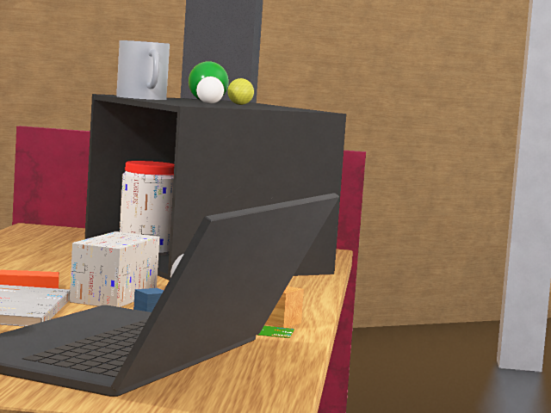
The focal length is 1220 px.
Operator: Let me know the depth of the box at (113, 268). No need to be exact.
Robot: 5 feet
Operator: I'd like the distance from the camera to the ball at (240, 91). No need to be exact.
Robot: 6 feet
Operator: Give an estimate of the distance between the ball at (240, 91) and the spot at pixel (58, 326). No need to be exact.
Robot: 2 feet
Operator: Could you estimate how far the spot at pixel (152, 292) is from the camera? No need to be exact.
Robot: 5 feet
